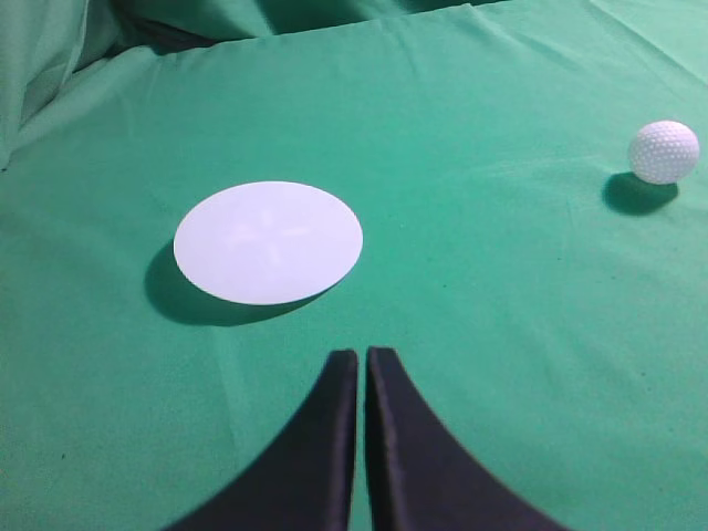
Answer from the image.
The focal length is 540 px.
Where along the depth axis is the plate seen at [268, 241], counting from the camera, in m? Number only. 0.343
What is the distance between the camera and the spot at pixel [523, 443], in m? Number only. 0.233
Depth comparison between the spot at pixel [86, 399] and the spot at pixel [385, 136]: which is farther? spot at pixel [385, 136]
